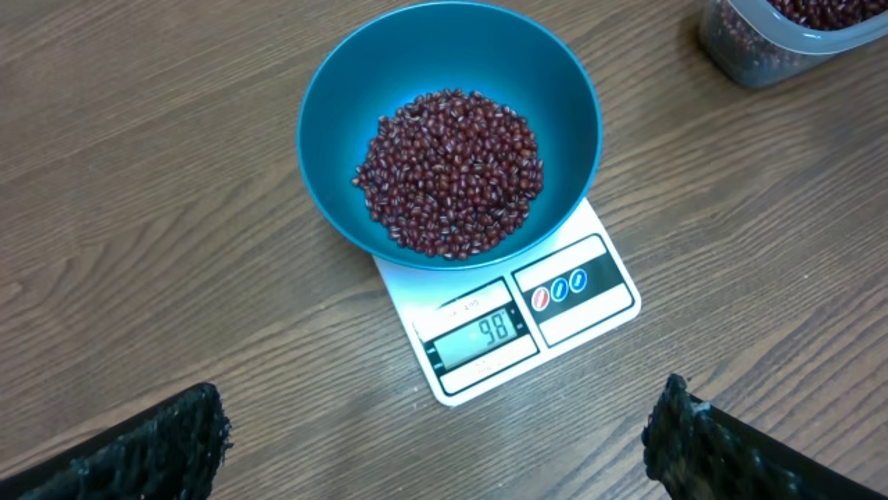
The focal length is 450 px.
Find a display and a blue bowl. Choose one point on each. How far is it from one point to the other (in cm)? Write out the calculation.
Display: pixel (489, 332), depth ≈ 29.6 cm
Blue bowl: pixel (433, 47), depth ≈ 29.5 cm
Gap in the image plane ≈ 19.0 cm
Depth gap = 29.6 - 29.5 = 0.1 cm
Straight-line distance = √(gap in the image plane² + depth gap²) = √(19.0² + 0.1²) = 19.0 cm
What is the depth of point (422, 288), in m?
0.30
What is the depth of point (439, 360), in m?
0.29
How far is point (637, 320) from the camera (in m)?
0.31
